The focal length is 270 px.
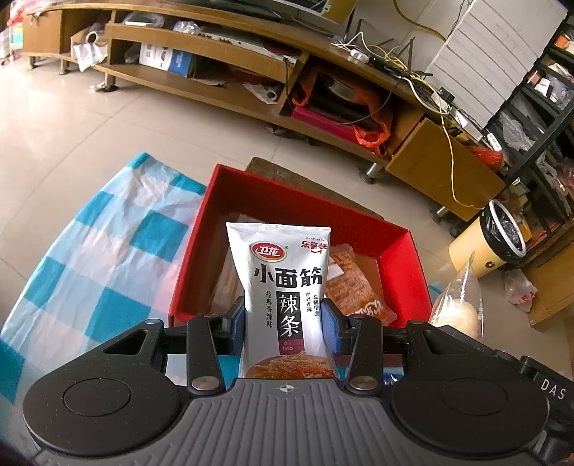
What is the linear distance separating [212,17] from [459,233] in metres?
1.234

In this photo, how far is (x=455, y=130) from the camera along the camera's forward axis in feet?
2.230

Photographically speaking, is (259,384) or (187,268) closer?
(259,384)

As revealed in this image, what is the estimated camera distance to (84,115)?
2.204ft

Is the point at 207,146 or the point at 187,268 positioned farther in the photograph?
the point at 207,146

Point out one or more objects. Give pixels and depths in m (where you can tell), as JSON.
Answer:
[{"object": "yellow bin", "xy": [492, 240], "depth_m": 0.760}, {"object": "white latiao snack bag", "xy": [283, 283], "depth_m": 0.131}, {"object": "blue-and-white checked cloth", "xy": [93, 258], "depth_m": 0.233}, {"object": "long wooden TV stand", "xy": [251, 72]}, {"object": "orange snack packet", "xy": [353, 283], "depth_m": 0.317}, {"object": "red box", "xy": [359, 215], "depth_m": 0.345}]

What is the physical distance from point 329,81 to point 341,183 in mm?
361

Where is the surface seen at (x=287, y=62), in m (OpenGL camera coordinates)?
(0.004, 0.506, -0.629)

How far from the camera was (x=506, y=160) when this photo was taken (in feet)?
2.545

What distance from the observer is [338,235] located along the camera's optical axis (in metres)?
0.370

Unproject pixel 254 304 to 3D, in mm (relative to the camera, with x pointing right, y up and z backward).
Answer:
(-15, -29, -125)

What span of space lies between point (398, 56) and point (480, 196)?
610 mm

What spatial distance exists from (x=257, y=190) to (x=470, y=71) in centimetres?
111.9

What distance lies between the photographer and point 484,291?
0.941m

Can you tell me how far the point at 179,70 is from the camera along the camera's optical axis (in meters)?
0.740

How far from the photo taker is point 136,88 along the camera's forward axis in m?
0.828

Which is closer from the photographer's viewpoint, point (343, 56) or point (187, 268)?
point (187, 268)

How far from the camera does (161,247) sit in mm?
276
